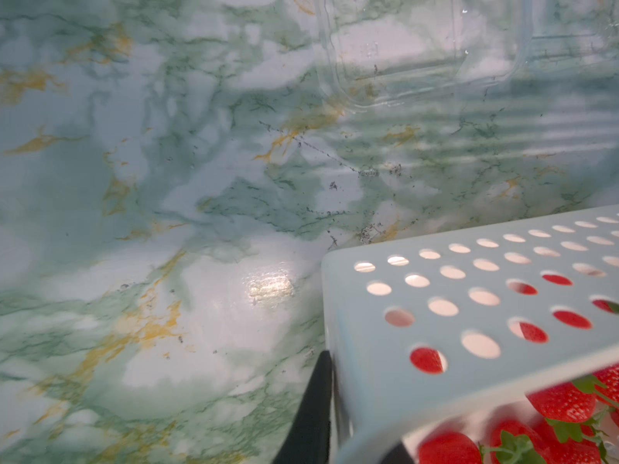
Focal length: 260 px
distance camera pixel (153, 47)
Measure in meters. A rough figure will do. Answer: 0.12
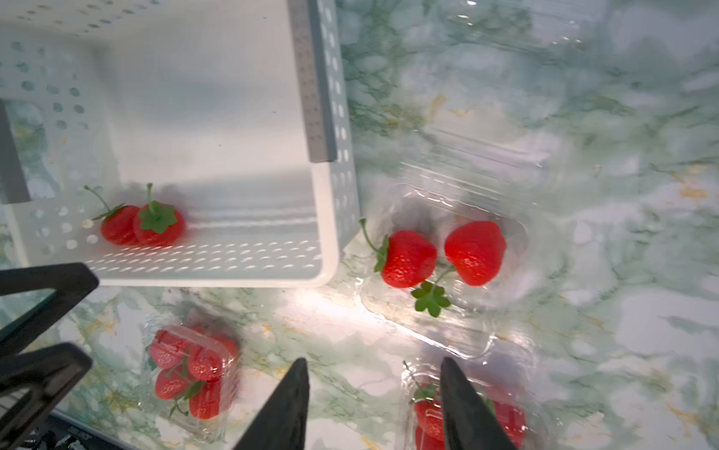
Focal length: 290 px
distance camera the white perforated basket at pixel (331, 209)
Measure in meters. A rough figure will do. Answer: 0.16
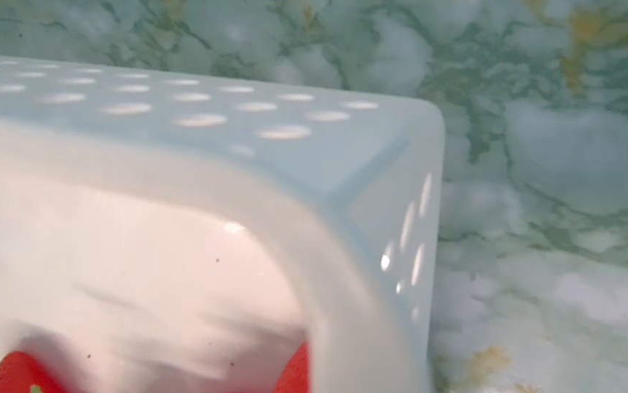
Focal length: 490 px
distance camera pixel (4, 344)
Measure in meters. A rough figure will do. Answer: 0.21
